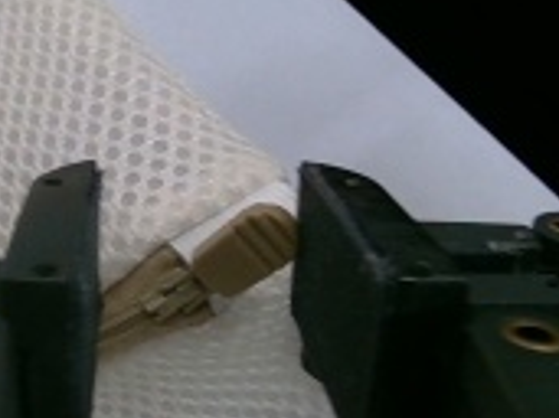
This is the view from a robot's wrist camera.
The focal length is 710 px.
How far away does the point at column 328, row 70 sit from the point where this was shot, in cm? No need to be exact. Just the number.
26
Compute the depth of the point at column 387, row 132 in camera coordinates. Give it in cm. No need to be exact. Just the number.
26
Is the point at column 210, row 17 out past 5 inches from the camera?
yes
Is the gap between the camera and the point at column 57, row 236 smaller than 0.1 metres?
yes
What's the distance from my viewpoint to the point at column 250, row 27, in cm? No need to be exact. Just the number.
25
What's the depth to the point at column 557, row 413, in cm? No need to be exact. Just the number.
6
